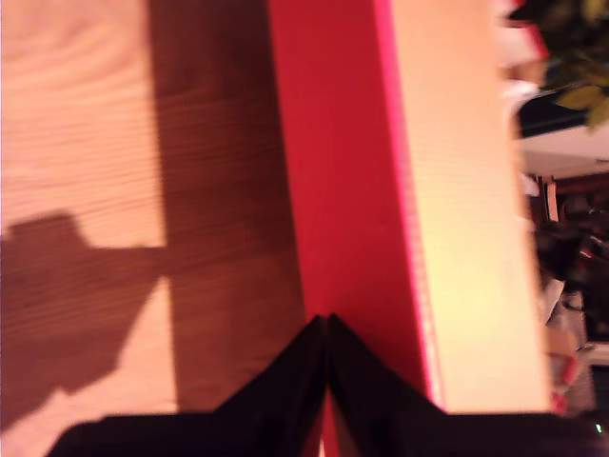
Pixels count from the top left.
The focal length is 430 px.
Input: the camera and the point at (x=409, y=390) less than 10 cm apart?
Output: Yep.
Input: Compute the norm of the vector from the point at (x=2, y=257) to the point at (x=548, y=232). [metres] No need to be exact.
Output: Roughly 0.50 m in a straight line.
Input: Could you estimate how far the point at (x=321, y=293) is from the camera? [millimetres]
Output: Roughly 131 mm from the viewpoint.
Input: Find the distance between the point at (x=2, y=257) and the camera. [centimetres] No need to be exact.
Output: Depth: 16 cm.
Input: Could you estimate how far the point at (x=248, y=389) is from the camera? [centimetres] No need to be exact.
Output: I'd estimate 9 cm.
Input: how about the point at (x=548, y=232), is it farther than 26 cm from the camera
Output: Yep.
